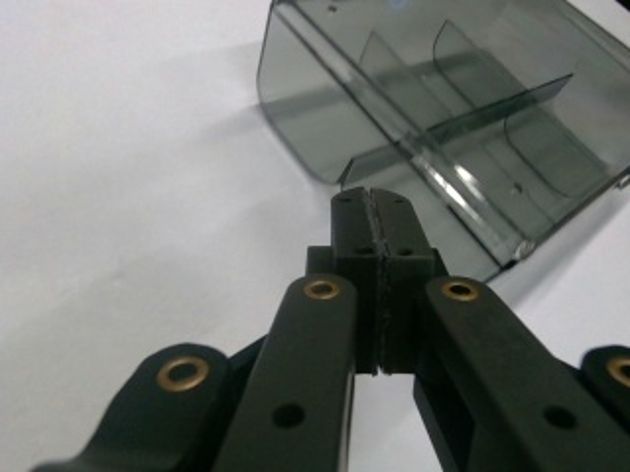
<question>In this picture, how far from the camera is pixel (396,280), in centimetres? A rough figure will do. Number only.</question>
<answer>8</answer>
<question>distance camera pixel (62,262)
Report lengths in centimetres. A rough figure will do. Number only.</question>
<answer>13</answer>
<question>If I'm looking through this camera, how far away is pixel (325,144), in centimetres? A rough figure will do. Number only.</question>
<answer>16</answer>
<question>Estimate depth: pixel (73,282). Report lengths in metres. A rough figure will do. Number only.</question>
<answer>0.13</answer>
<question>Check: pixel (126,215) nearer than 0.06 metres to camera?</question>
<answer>Nope.</answer>
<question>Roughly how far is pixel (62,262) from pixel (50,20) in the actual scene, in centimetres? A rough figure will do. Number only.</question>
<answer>11</answer>
